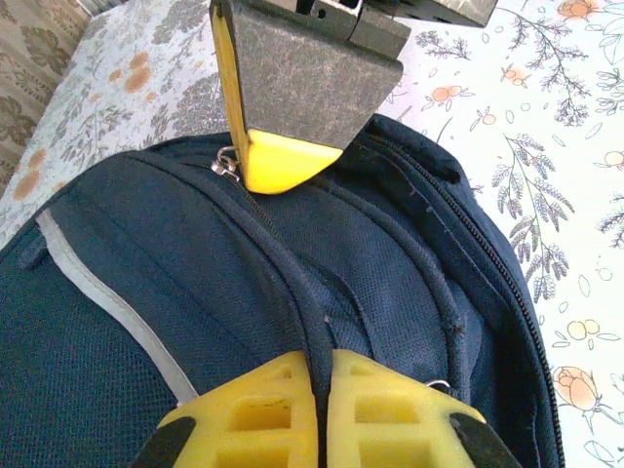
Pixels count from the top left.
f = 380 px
Could you check if the spot at pixel [62, 342] is closer to the camera than 10 in?
=> Yep.
Could you estimate how far the spot at pixel [449, 108] is from the camera? (Unit: inches) Reply in plain English.
=> The distance between the camera and the spot at pixel [449, 108] comes out to 10.4 in.
Find the depth of the spot at pixel [97, 279]. (Unit: inches) Reply in plain English.
=> The range from the camera to the spot at pixel [97, 279] is 5.9 in.
How far away from the viewer does the spot at pixel [593, 54] sit? (Unit: inches) Reply in plain English.
=> The depth of the spot at pixel [593, 54] is 9.5 in.
What's the range from the camera to the spot at pixel [575, 90]? (Unit: inches) Reply in plain English.
=> Along the camera's viewing axis, the spot at pixel [575, 90] is 9.2 in out.
Say which is nearer to the lens: the spot at pixel [211, 117] or the spot at pixel [538, 356]. Reply in plain English.
=> For the spot at pixel [211, 117] versus the spot at pixel [538, 356], closer to the camera is the spot at pixel [538, 356].
